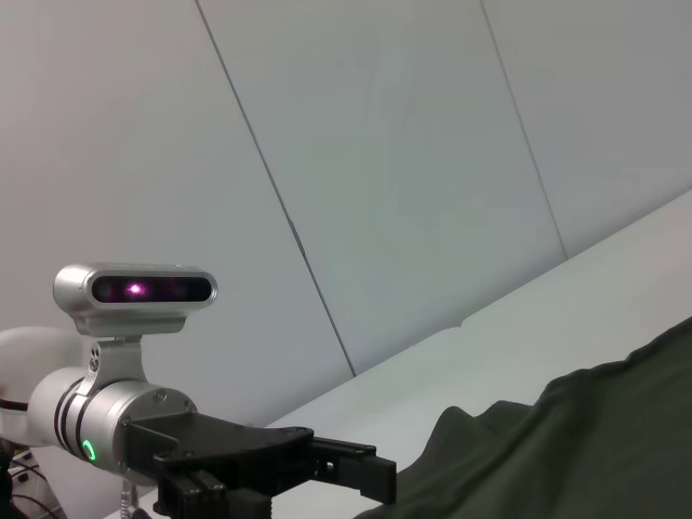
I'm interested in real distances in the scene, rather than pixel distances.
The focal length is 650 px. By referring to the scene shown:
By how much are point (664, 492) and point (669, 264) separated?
456mm

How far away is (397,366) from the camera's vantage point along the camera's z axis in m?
0.87

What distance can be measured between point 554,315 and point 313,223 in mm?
336

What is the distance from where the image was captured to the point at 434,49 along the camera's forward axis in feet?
3.05

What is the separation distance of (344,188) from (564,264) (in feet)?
1.18

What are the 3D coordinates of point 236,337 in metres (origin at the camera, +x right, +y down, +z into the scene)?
(-0.153, 0.100, 0.868)

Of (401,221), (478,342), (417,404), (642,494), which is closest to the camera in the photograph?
(642,494)

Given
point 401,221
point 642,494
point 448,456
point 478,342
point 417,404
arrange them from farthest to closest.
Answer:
point 401,221
point 478,342
point 417,404
point 448,456
point 642,494

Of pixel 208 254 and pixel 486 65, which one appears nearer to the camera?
pixel 208 254

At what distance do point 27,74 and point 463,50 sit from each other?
570 millimetres

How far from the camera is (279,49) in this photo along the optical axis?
0.86m

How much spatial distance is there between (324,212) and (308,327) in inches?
6.28

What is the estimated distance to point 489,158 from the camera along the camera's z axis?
97.4cm

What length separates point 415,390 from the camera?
0.77 m

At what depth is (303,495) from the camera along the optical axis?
638 mm

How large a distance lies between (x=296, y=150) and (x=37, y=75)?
31.9cm

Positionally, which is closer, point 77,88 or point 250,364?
point 77,88

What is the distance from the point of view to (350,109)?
897 millimetres

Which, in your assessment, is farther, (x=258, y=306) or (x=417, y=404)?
(x=258, y=306)

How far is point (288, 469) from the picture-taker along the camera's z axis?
30.9cm

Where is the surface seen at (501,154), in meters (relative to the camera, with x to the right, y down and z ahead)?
(0.223, -0.162, 0.981)

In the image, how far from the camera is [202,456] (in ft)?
0.91

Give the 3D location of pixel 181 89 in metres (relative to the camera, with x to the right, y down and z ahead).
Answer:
(-0.213, -0.216, 0.821)
